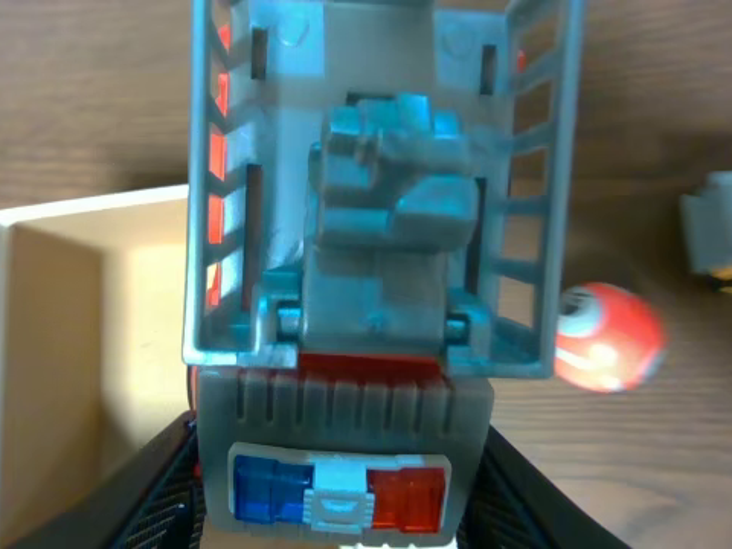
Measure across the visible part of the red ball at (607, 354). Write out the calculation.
Real span ≈ 5.6 cm
Edge pixels: (600, 392), (620, 287)
Apparent span = sqrt((620 - 600)^2 + (392 - 287)^2) = 107 px
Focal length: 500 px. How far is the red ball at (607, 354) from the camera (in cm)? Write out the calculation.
Depth = focal length * real span / apparent span = 500 * 5.6 / 107 = 26.2 cm
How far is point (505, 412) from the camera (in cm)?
30.1
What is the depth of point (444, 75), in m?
0.081
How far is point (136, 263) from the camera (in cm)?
35.8
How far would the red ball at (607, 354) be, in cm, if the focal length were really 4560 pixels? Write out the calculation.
Depth = focal length * real span / apparent span = 4560 * 5.6 / 107 = 238.7 cm
